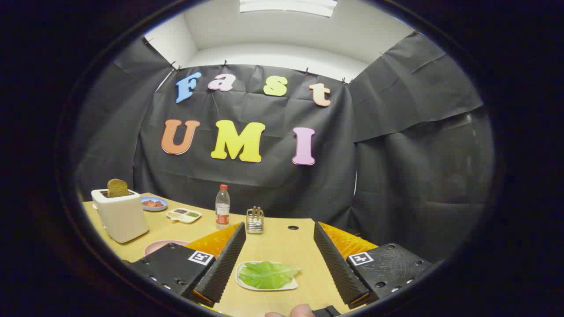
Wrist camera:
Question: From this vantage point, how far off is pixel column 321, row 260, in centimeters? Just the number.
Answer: 30.8

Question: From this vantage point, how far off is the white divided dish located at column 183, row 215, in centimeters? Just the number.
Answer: 51.1

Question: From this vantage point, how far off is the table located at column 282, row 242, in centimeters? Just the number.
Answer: 44.4

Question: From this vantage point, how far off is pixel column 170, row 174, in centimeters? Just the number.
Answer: 78.1

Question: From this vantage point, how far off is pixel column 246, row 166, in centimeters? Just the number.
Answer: 94.3

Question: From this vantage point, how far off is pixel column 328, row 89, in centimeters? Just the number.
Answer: 112.2

